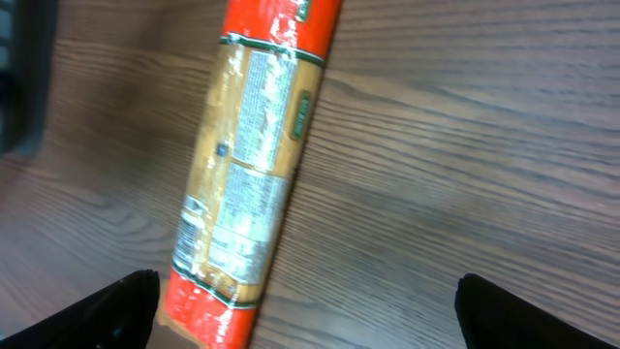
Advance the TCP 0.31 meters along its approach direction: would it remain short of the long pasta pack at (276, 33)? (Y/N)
N
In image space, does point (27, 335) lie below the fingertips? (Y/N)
Y
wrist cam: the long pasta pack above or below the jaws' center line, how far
up by 0.069 meters
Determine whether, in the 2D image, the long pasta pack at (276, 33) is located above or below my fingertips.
above
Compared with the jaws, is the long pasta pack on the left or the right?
left
